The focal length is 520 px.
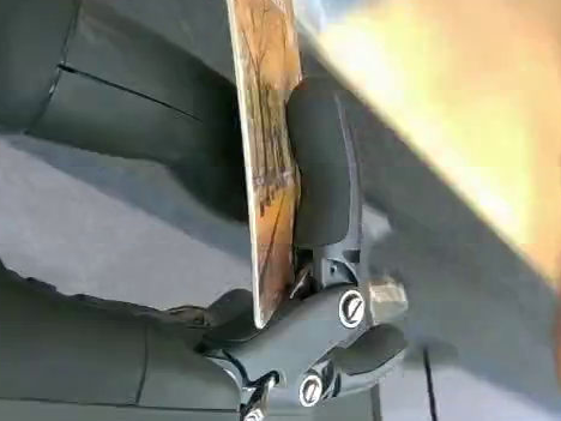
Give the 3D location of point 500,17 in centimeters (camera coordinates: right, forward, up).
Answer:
(9.6, 22.0, 8.4)

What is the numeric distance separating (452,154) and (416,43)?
0.255 feet

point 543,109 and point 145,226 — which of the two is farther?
point 145,226

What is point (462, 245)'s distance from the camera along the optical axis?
67.04 inches

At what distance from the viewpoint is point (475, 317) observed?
2124 mm

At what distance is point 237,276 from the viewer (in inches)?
72.61

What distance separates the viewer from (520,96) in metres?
0.25

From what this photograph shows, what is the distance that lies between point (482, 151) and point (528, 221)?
79 millimetres

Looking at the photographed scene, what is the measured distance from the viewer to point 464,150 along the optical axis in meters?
0.28

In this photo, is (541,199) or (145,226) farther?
(145,226)

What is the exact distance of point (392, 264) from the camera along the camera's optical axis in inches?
70.87

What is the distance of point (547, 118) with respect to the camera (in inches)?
10.41

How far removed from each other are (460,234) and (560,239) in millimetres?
1365

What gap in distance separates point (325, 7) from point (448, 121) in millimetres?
112

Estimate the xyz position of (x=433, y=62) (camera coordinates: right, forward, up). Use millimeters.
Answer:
(71, 239, 69)

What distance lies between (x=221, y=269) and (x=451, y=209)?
2.601ft

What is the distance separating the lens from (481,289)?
1.94 m

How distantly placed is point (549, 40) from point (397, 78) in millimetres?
69

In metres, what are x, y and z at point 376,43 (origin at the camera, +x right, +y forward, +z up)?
(0.044, 0.231, 0.075)

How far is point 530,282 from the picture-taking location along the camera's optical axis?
74.42 inches
